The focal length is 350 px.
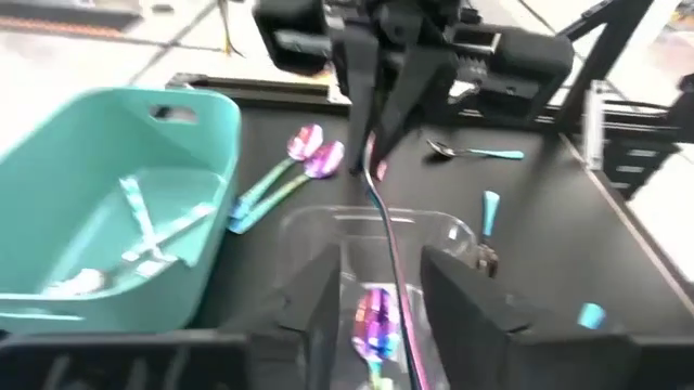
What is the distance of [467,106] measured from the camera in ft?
2.07

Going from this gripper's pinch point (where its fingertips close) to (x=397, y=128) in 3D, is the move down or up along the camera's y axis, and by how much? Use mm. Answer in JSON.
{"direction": "up", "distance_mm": 57}

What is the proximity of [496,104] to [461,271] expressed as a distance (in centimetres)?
17.2

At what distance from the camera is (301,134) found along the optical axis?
1.778 feet

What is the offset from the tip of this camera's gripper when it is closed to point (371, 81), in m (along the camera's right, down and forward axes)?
(0.002, -0.084, 0.087)

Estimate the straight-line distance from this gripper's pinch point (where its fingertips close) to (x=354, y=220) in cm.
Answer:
21.9

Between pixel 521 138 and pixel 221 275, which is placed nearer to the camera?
pixel 221 275

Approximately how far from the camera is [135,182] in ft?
1.47

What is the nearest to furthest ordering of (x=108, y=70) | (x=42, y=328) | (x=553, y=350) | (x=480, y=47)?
(x=553, y=350)
(x=480, y=47)
(x=42, y=328)
(x=108, y=70)

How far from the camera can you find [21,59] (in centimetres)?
237.0

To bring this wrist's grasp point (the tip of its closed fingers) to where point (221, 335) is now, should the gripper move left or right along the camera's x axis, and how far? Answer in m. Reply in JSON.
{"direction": "left", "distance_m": 0.023}

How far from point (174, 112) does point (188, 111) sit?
18 mm

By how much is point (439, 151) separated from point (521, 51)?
1.241ft

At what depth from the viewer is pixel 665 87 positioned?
2.94 m

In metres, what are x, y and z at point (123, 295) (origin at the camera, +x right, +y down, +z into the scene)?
(-0.150, 0.064, 0.230)

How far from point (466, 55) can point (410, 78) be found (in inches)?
1.58

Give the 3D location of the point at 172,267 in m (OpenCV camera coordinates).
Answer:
(-0.131, 0.051, 0.258)

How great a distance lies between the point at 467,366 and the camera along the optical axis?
7.3 cm

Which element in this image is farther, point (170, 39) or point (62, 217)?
point (170, 39)

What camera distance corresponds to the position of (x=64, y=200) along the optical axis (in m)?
0.37

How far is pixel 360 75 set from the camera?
0.649 feet

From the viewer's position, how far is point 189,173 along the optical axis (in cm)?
47.0

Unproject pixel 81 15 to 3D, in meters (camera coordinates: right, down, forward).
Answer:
(-2.271, -1.547, 2.940)

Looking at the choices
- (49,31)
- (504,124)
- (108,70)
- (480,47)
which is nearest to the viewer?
(480,47)

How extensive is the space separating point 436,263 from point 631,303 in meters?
0.44

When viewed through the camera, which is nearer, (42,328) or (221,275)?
(42,328)

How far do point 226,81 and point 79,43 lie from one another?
282.9 centimetres
